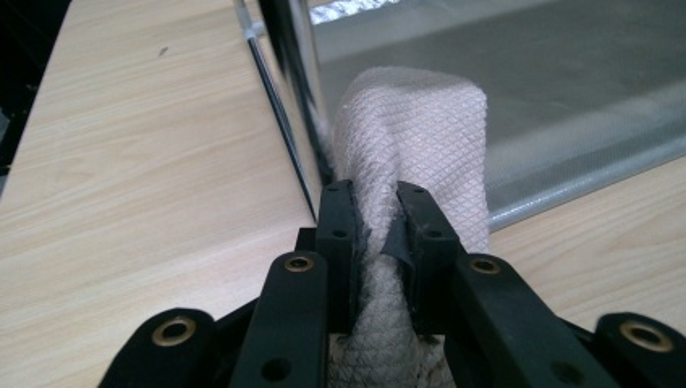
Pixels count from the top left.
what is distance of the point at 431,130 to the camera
About 13.9 cm.
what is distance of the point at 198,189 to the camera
About 21.4 cm.
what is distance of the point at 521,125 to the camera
About 21.8 cm.
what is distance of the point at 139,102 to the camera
About 28.0 cm.
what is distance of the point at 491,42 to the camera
About 27.5 cm.
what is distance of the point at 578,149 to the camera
About 20.1 cm.
